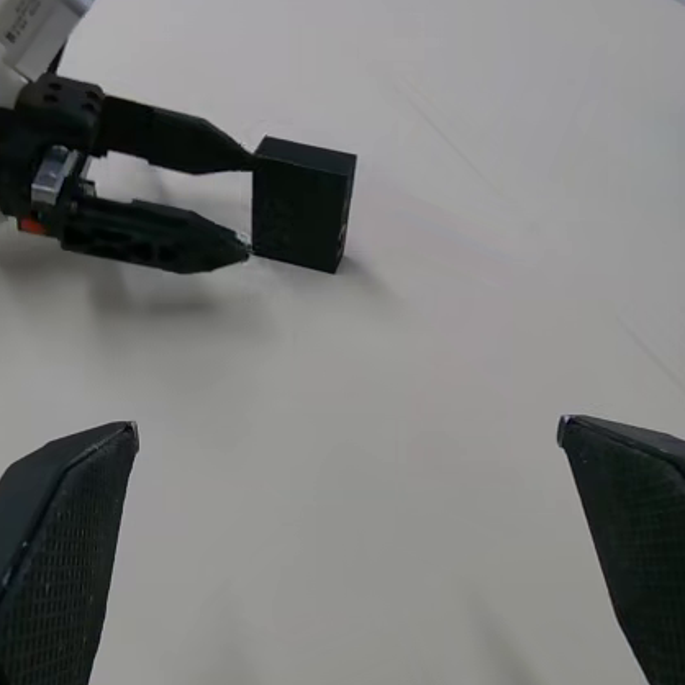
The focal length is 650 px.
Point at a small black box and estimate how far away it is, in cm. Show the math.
Position in the image: (302, 184)
Edges: (290, 263), (308, 146)
Size in pixels = √((308 - 290)² + (263 - 146)²) = 118 px
Physical size ≈ 5.5 cm
Depth = focal length · physical size / size in pixels = 650 · 5.5 / 118 = 30.3 cm
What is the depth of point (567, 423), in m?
0.10
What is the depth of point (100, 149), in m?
0.30
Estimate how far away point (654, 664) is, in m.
0.08
